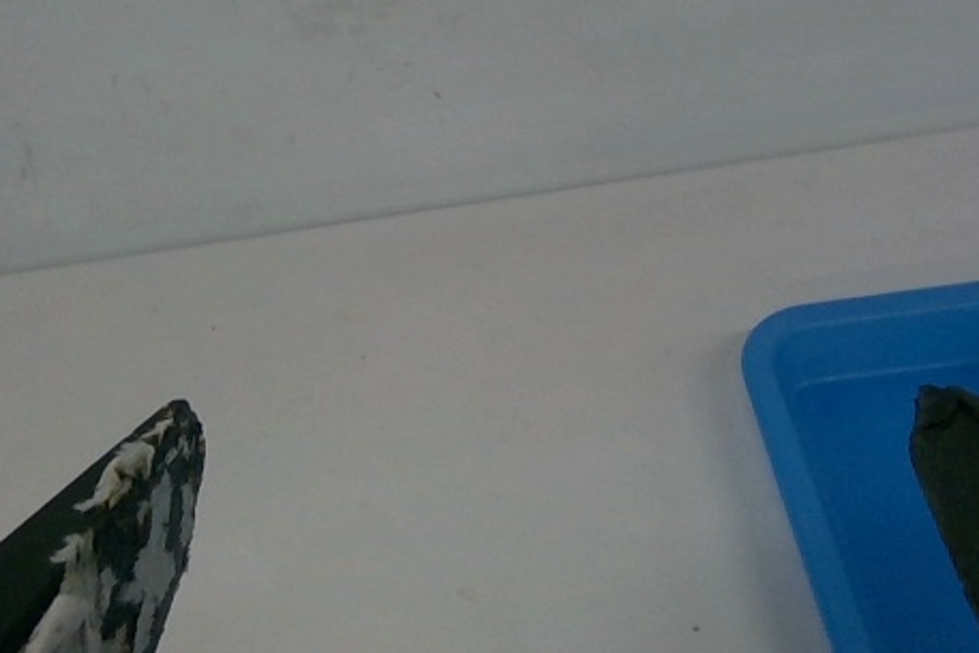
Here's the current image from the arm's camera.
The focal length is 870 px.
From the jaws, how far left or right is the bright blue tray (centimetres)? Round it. right by 15 cm
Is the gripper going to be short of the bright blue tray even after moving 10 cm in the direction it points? yes
